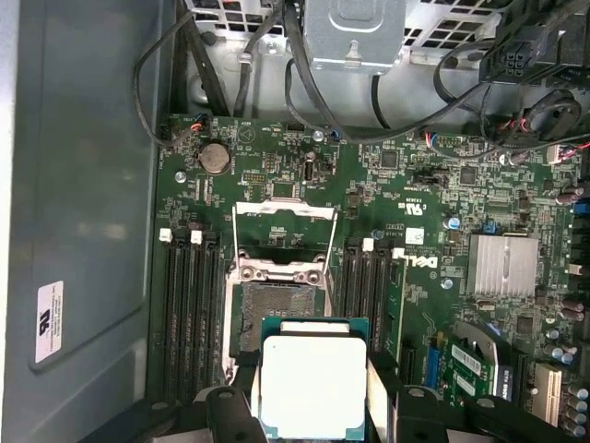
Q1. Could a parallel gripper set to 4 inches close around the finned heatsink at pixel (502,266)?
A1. yes

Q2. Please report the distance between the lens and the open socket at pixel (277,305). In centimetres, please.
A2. around 25.9 centimetres

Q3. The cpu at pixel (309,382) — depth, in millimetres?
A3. around 144 millimetres

